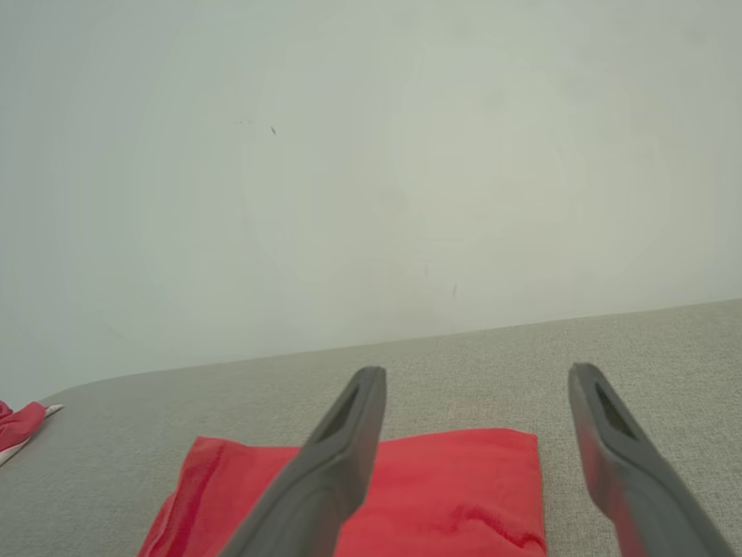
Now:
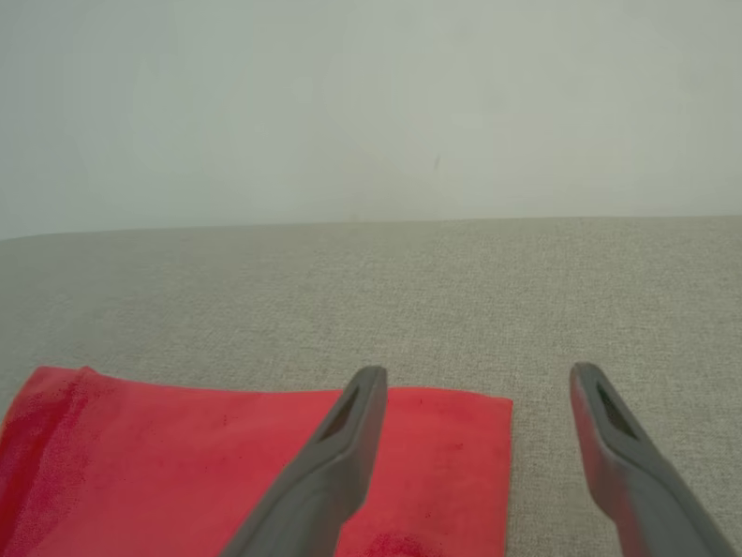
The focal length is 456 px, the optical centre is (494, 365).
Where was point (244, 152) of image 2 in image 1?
[300, 298]
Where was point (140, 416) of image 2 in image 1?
[265, 469]
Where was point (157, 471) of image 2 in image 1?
hidden
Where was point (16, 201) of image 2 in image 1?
[102, 351]
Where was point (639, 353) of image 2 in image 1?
[628, 400]
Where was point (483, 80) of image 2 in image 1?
[488, 229]
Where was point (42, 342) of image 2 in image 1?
[161, 442]
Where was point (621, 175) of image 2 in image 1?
[604, 287]
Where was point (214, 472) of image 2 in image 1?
hidden
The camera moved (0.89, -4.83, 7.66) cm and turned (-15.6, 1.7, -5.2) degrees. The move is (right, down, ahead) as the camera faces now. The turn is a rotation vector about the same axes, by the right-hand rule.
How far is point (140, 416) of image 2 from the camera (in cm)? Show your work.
Match in image 1: (265, 469)
Lens distortion: too large to triangulate
Estimated depth ≈ 19.8 cm
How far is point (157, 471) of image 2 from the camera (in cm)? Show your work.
Match in image 1: hidden, so can't triangulate
Estimated depth ≈ 18.3 cm
